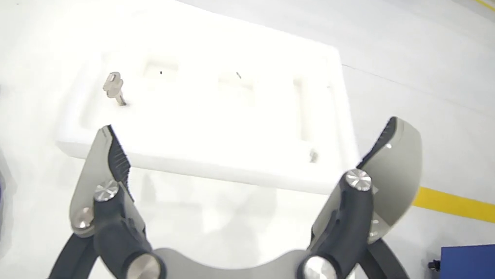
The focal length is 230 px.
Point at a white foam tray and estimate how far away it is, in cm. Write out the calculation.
Pixel: (254, 106)
Edges: (77, 79), (350, 118)
Span in pixels = sqrt((350 - 77)**2 + (118 - 79)**2) = 276 px
Real span ~ 28.9 cm
Distance = focal length * real span / span in pixels = 230 * 28.9 / 276 = 24.1 cm
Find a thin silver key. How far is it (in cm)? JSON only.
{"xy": [113, 83], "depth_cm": 19.8}
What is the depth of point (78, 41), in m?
0.282
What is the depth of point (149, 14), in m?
0.274
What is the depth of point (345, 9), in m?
1.580
